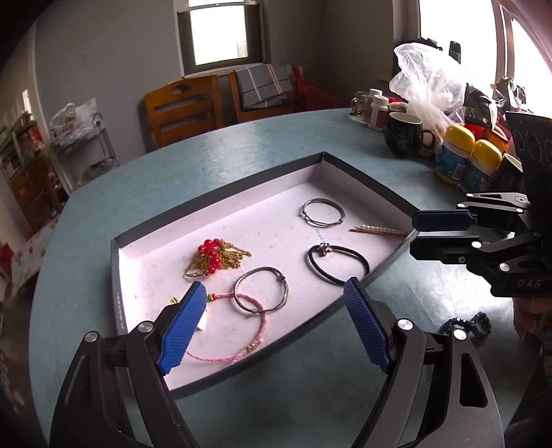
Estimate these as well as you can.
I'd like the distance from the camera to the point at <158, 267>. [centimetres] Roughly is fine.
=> 20 centimetres
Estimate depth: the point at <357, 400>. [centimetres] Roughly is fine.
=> 11 centimetres
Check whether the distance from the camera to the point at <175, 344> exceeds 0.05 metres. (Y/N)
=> Y
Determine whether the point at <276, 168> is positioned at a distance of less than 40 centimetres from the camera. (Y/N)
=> Y
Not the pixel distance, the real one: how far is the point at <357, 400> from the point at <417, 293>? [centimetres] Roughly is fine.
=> 12 centimetres
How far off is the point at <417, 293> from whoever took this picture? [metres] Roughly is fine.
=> 0.17 metres
